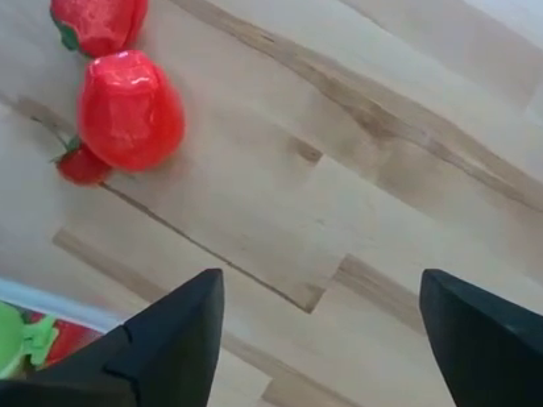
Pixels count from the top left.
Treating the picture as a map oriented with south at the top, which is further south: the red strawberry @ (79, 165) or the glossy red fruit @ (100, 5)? the glossy red fruit
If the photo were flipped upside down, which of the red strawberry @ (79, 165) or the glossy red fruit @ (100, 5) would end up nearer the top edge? the red strawberry
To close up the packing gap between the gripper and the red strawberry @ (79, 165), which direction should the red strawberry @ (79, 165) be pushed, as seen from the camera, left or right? right
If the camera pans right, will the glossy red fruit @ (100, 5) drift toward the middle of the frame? no
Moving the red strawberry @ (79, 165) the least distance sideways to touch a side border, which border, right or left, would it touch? left
